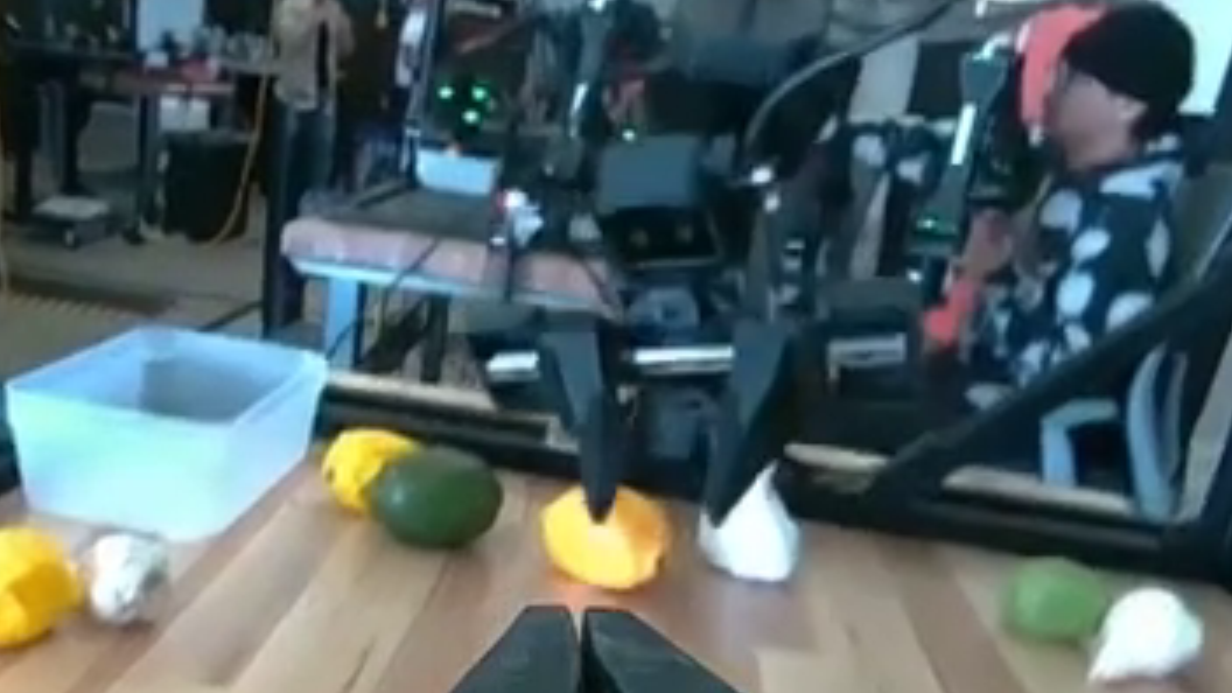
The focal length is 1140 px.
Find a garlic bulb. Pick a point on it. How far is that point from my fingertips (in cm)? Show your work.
Where the fingertips would meet: at (588, 666), depth: about 11.0 cm
Garlic bulb: at (1149, 635), depth: about 55.8 cm
Ahead = object depth - fingertip depth = 55.8 - 11.0 = 44.8 cm
Right of the fingertips: about 32.0 cm
Down from the fingertips: about 6.4 cm
Total distance = sqrt(ahead^2 + right^2 + down^2) = sqrt(44.8^2 + 32.0^2 + 6.4^2) = 55.4 cm
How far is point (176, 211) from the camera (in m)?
5.25
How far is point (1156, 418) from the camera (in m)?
2.12
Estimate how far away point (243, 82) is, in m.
5.10
